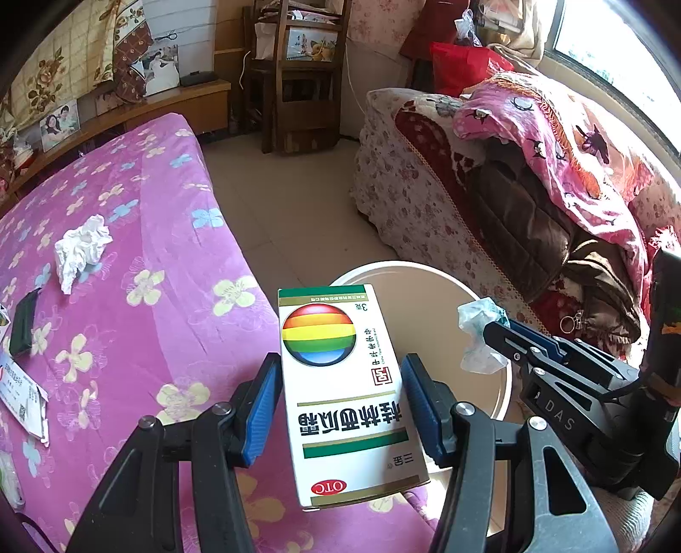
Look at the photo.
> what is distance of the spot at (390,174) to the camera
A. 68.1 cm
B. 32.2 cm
A.
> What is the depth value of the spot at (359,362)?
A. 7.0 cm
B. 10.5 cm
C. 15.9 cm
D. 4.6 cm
B.
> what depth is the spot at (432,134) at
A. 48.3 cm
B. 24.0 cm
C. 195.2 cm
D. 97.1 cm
A.
